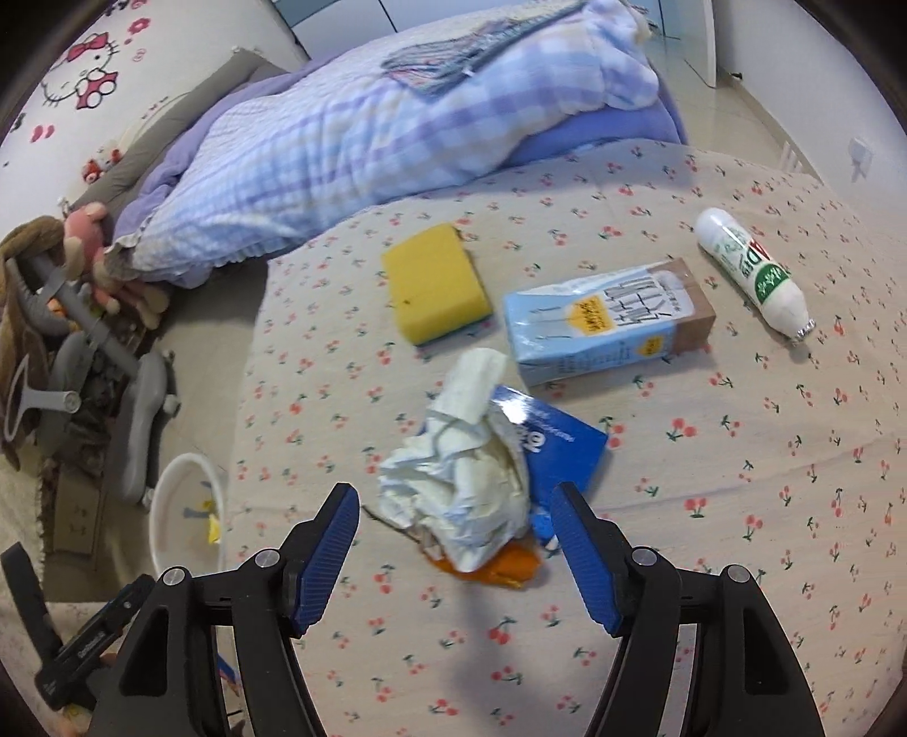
Query: How broad is the yellow sponge? (Unit: cm)
Result: 5.8cm
Query: Tell me which of the blue packet at (562, 449) and the white tissue sits nearer to the lens.
Result: the white tissue
